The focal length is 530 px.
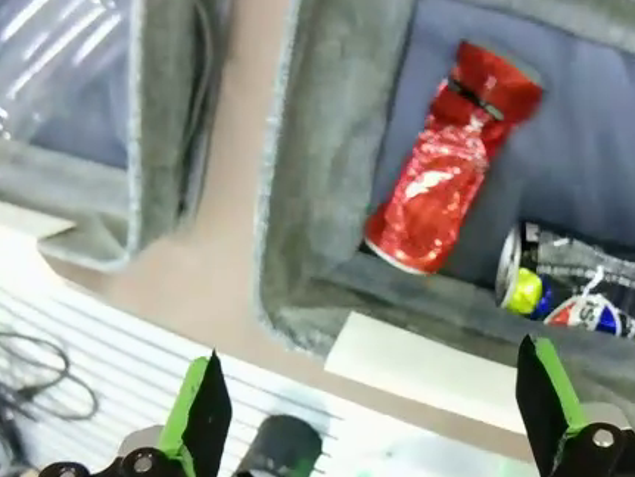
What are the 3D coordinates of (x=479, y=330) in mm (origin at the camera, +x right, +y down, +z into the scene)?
(102, 59, 325)

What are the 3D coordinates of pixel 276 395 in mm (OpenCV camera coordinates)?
(-38, 140, 463)

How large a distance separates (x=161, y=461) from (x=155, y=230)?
0.23 metres

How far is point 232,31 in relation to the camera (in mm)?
314

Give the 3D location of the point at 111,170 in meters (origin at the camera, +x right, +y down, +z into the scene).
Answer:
(-0.144, -0.047, 0.353)

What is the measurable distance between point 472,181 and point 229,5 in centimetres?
17.6

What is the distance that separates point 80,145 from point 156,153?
0.11 m

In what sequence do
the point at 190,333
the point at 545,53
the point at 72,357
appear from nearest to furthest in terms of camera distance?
the point at 545,53 < the point at 190,333 < the point at 72,357

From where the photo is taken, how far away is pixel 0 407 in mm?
654

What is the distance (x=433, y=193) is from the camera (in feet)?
0.92

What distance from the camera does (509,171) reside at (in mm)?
297

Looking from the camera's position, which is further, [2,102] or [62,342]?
[62,342]

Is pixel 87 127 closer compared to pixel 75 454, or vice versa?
pixel 87 127

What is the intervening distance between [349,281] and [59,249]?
0.18m

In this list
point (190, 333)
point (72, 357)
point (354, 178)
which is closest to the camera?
point (354, 178)

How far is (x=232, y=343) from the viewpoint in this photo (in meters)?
0.39

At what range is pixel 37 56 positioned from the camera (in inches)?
12.83

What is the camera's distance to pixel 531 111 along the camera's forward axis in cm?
27.7

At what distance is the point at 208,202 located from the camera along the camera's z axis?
358 mm

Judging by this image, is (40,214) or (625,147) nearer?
(625,147)

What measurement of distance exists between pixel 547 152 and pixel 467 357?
129 millimetres

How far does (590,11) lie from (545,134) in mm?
77

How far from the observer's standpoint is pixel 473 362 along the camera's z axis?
297 mm
